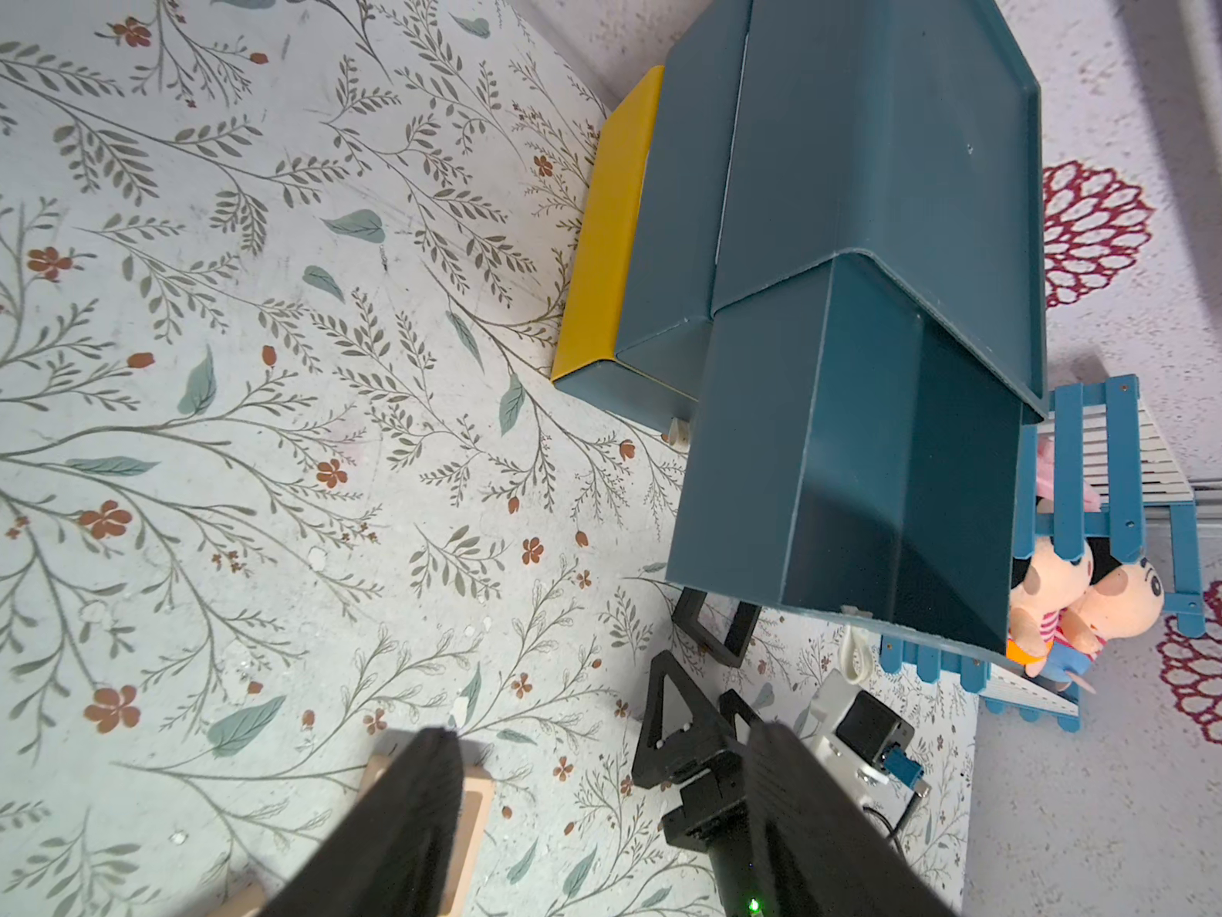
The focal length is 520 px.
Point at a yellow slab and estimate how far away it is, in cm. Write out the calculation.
Pixel: (609, 226)
Opposite edges: (582, 368), (640, 81)
Span in pixels = sqrt((640 - 582)^2 + (368 - 81)^2) = 293 px
Real span ≈ 19.5 cm
Distance = focal length * real span / span in pixels = 520 * 19.5 / 293 = 34.6 cm
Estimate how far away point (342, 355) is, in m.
0.28
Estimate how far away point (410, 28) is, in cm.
31.9
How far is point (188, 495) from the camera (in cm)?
24.0
